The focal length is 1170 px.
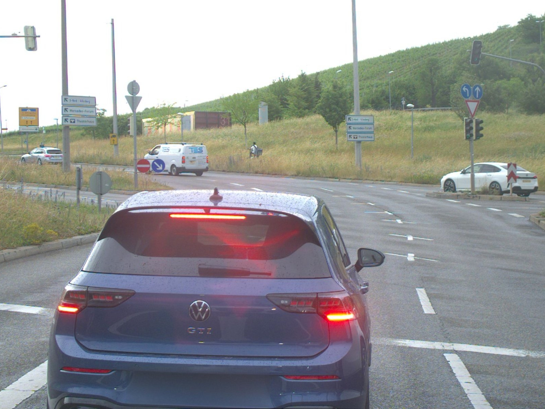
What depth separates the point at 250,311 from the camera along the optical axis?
19.0ft

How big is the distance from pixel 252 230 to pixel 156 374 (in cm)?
85

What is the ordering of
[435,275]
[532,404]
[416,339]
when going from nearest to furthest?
1. [532,404]
2. [416,339]
3. [435,275]

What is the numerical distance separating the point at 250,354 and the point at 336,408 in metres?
0.49

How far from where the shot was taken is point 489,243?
82.7 feet

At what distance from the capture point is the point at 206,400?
5730 millimetres

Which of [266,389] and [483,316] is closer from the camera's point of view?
[266,389]

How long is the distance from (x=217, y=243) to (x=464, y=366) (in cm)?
466

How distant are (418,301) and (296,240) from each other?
932 cm

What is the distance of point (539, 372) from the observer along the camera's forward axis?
967cm

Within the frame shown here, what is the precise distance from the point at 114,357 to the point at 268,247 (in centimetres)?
93

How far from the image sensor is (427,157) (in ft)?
248

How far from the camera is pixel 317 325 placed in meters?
5.79

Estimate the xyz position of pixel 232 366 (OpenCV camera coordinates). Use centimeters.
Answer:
(-20, 79, 573)

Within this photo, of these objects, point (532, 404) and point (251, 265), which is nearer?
point (251, 265)

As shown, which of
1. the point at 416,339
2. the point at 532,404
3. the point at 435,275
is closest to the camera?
the point at 532,404

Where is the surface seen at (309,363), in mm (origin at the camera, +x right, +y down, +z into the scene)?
(183, 779, 5748)

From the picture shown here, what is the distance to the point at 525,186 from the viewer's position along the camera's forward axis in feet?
154

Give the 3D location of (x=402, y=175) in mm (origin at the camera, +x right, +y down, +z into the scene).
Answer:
(7081, -1558, 63467)

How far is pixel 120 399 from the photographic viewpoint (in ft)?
18.6

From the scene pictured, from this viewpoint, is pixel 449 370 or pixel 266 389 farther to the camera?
pixel 449 370

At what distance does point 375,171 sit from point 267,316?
59776 mm

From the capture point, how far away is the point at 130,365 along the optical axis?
573cm
